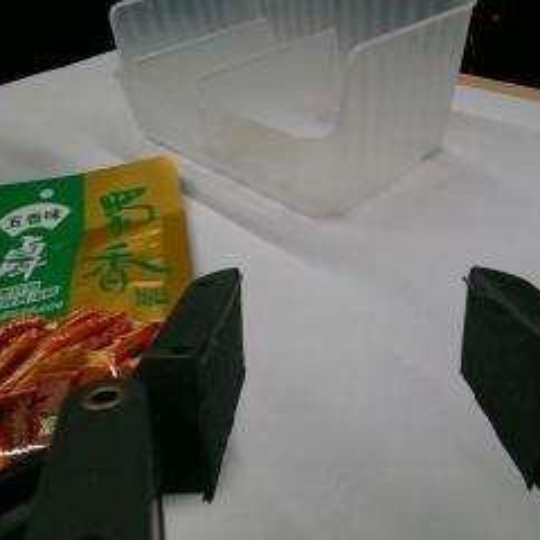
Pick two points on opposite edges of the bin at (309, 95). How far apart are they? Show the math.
True size ≈ 23.1 cm
Edge pixels: (131, 109), (451, 109)
Size in pixels = 451 − 131 = 320 px
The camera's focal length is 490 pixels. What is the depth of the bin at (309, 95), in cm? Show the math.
Depth = focal length × true size / size in pixels = 490 × 23.1 / 320 = 35.4 cm
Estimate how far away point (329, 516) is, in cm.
15.6
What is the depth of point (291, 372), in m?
0.201
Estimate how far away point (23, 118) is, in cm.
43.6
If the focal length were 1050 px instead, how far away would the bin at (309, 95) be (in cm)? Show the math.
Depth = focal length × true size / size in pixels = 1050 × 23.1 / 320 = 75.8 cm
